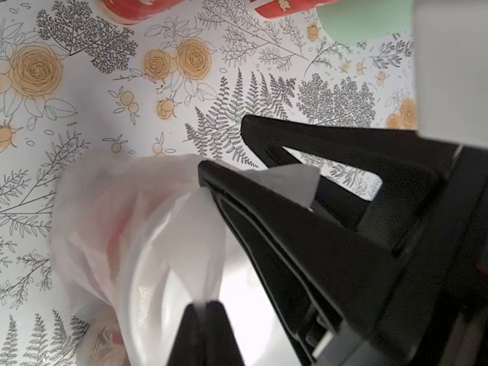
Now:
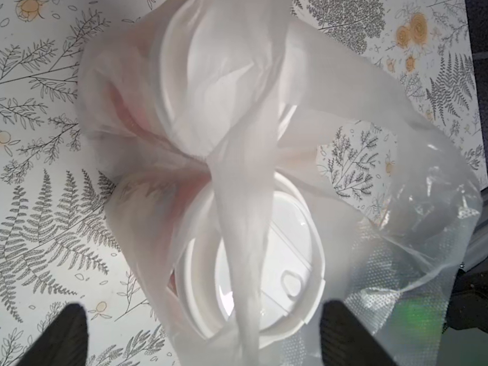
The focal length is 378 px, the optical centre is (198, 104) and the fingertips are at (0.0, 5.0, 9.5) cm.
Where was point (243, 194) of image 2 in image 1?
out of view
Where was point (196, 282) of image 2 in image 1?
out of view
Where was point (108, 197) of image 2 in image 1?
[81, 338]
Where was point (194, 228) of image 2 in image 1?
out of view
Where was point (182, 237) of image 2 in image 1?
out of view
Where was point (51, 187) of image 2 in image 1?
[17, 335]
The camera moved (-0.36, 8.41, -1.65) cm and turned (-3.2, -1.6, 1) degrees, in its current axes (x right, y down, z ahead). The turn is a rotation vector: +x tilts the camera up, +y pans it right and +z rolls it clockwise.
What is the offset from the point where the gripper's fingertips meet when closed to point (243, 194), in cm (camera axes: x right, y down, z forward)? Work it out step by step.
Same point in image 1: out of view, so can't triangulate
Depth ≈ 13.5 cm
Right of the camera ≈ 1.6 cm
Down from the camera ≈ 3.0 cm
Offset = (right, down, depth) − fingertips = (1.6, 3.0, 13.5) − (0.0, 5.0, 9.5) = (1.6, -2.0, 4.0) cm
Would the fingertips close on that exact spot? no
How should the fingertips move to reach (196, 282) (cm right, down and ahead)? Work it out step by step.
Same point in image 1: out of view, so can't triangulate
Depth ≈ 18.3 cm
Right of the camera ≈ -0.1 cm
Down from the camera ≈ 8.1 cm
Offset = (right, down, depth) − fingertips = (-0.1, 8.1, 18.3) − (0.0, 5.0, 9.5) = (-0.1, 3.1, 8.8) cm
Would the fingertips close on that exact spot? no
